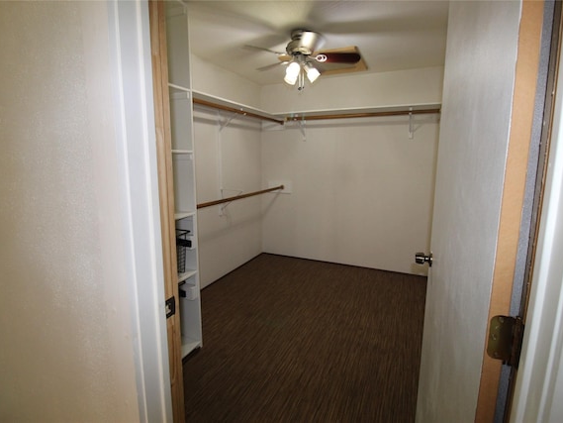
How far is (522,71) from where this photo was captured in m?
0.51

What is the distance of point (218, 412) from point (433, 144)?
3247 mm

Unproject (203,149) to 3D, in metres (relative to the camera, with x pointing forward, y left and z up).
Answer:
(3.12, 0.82, 0.65)

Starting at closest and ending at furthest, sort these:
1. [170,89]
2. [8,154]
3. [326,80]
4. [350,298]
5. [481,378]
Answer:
[481,378], [8,154], [170,89], [350,298], [326,80]

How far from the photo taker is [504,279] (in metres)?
0.56

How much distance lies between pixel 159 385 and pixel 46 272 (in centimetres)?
52

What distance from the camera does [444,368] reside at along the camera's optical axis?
90 centimetres

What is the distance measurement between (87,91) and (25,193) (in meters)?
0.48

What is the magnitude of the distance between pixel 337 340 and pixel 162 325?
6.14ft

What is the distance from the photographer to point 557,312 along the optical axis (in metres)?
0.46

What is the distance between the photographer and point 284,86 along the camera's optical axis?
153 inches

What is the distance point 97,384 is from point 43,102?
865 mm

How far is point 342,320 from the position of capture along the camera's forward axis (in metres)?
2.69

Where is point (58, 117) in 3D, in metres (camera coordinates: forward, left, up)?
(0.80, 0.60, 0.25)

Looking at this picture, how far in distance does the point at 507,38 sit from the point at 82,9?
0.91 metres

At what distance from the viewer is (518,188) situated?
20.8 inches

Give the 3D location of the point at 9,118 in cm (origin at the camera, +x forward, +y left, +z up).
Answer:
(95, 87, 30)

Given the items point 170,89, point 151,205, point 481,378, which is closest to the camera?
point 481,378

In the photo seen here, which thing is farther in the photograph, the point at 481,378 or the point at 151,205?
the point at 151,205

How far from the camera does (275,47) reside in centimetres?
257

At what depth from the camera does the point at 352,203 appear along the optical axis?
3.84 m

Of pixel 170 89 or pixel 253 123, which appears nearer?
pixel 170 89

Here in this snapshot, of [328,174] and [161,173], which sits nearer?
[161,173]
